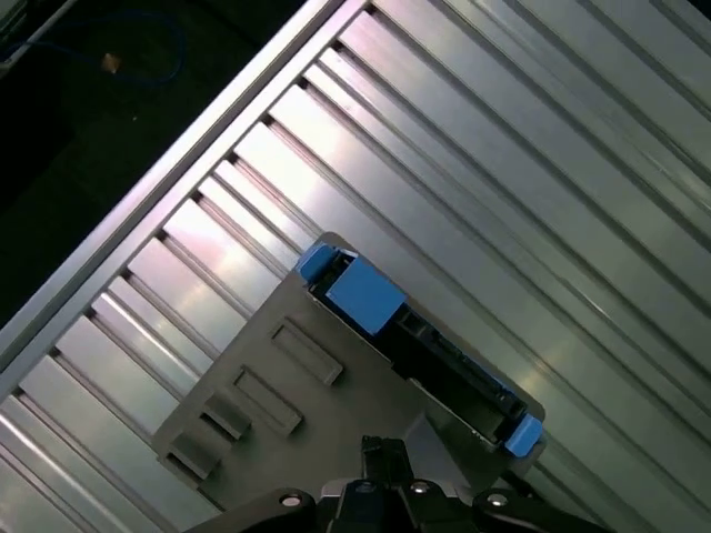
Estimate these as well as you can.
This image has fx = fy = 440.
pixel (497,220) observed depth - 33.7 cm
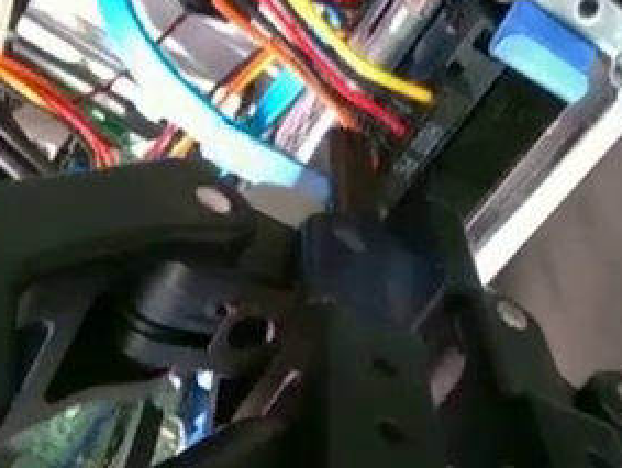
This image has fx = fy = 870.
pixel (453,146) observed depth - 15.5 cm
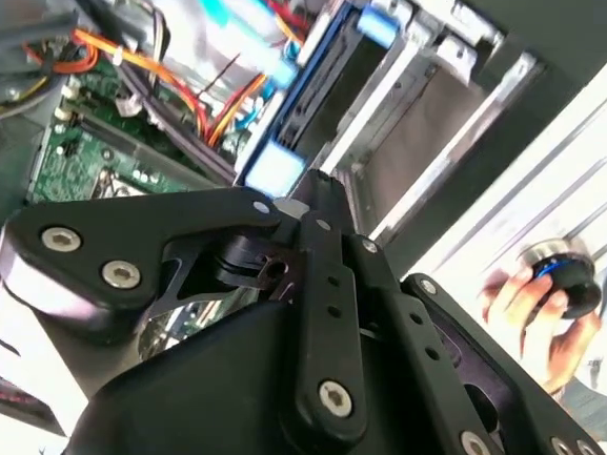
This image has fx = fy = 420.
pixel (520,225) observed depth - 40.6 cm
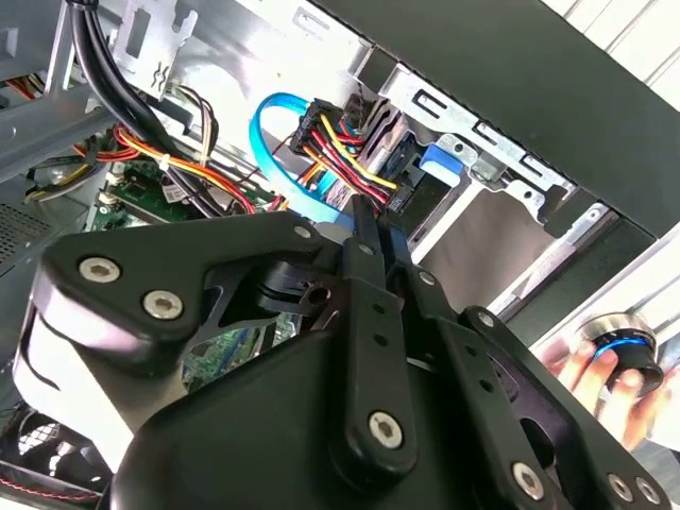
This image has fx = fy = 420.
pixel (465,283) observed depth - 26.6 cm
